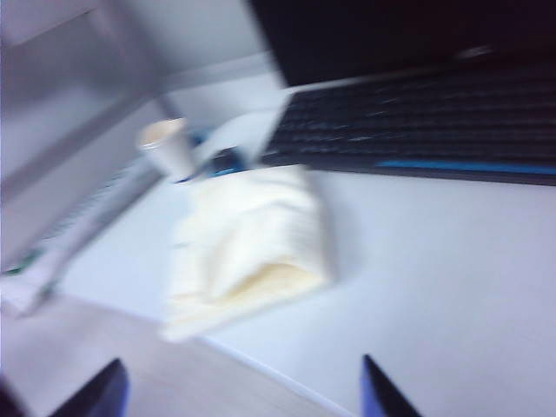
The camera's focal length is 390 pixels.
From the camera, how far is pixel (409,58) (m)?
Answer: 0.454 m
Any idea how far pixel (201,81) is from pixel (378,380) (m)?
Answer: 0.808 m
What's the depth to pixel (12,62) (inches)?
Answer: 28.6 in
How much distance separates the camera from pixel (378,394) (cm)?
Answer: 8.6 cm
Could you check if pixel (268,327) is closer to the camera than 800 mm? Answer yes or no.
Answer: yes
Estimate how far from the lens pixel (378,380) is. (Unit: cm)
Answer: 9.2 cm
